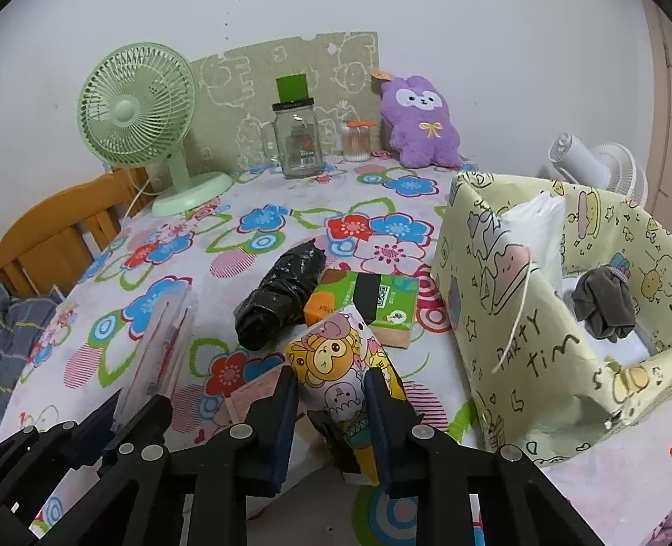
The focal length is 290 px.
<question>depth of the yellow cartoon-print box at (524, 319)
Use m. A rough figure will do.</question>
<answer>approximately 0.09 m</answer>
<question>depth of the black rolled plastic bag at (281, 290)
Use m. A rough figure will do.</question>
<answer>approximately 0.19 m</answer>
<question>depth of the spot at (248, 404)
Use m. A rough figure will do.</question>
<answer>approximately 0.16 m</answer>
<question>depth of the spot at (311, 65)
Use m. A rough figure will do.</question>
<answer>approximately 0.49 m</answer>
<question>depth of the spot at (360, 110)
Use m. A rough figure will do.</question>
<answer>approximately 0.56 m</answer>
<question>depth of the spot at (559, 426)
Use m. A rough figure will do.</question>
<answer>approximately 0.06 m</answer>
